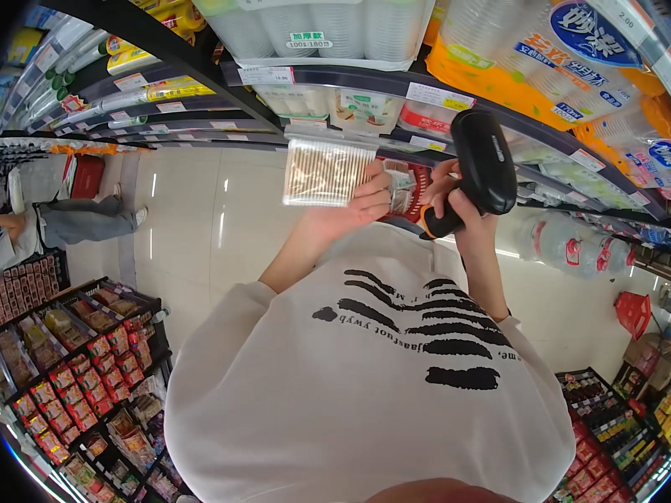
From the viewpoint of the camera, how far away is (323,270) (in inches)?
13.52

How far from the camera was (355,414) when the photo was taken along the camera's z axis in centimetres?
16.6

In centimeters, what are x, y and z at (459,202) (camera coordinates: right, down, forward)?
(11.5, -4.5, 21.6)

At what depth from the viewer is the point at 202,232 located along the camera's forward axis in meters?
1.409

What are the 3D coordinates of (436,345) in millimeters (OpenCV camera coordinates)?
(102, 97, 235)

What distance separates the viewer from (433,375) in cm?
20.7

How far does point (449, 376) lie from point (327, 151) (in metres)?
0.264

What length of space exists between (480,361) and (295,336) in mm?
181

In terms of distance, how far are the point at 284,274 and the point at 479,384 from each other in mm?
280

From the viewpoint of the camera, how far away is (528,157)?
0.469 metres

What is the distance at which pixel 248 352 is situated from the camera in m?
0.212

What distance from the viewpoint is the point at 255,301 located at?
0.342m

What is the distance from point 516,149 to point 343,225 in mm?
494

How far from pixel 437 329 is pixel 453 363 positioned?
0.045m

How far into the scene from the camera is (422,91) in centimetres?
30.3

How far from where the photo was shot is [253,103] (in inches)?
18.98

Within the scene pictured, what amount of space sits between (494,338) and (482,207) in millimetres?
138

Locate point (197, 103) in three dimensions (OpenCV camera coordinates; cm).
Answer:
(-35.3, -36.6, 49.9)
